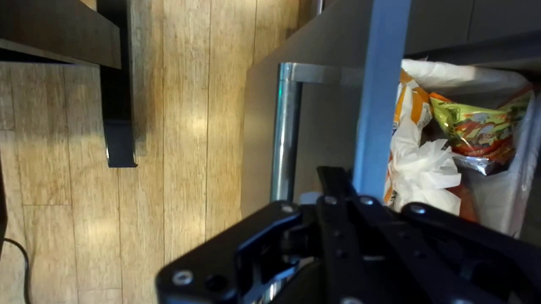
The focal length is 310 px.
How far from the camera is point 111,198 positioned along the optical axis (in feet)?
3.218

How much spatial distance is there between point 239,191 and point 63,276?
2.051ft

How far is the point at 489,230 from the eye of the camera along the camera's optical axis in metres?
0.107

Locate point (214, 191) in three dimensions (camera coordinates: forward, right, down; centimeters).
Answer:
(103.5, -19.5, 12.7)

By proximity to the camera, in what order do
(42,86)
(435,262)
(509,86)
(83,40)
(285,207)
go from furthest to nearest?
1. (42,86)
2. (83,40)
3. (509,86)
4. (285,207)
5. (435,262)

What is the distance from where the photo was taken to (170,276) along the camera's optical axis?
8.4 cm

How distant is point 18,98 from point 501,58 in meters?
1.110

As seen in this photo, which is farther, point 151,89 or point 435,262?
point 151,89

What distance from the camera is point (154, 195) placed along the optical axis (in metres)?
1.003

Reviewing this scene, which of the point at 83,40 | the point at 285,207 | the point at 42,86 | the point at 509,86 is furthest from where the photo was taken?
the point at 42,86

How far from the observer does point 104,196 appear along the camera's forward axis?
976 mm

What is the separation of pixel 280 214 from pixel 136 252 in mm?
1065

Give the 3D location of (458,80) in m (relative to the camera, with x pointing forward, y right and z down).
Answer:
(0.335, 0.201, -0.079)

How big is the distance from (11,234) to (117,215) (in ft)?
1.020

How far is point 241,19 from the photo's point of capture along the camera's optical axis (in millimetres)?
959

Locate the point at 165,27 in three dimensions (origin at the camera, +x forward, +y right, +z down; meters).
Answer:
(0.921, -0.320, -0.374)

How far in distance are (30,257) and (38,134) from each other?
39.5cm

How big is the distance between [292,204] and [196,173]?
0.928 meters

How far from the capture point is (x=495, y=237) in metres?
0.103

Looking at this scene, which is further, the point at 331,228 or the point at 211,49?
the point at 211,49

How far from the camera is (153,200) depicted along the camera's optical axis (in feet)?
3.295

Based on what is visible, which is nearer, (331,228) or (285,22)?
(331,228)

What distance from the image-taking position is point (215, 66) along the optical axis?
966 mm
